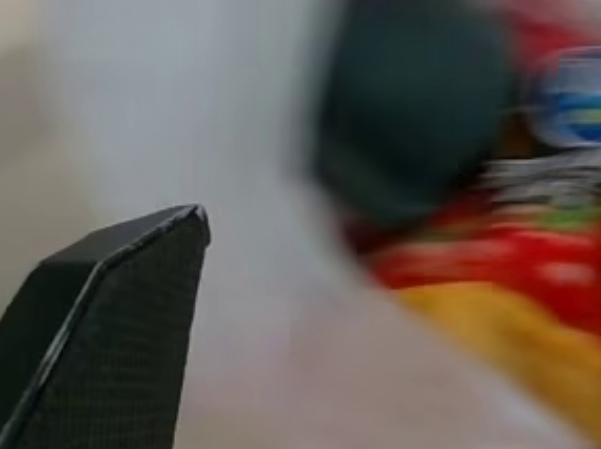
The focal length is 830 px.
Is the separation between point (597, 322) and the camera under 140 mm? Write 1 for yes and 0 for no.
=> 0
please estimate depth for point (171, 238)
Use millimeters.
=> 93 mm
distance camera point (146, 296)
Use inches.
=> 3.4 in
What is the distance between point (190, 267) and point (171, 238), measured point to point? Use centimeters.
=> 0.8 cm
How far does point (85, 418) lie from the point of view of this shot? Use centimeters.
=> 7.1 cm
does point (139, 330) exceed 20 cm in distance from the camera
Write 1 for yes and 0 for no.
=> 0
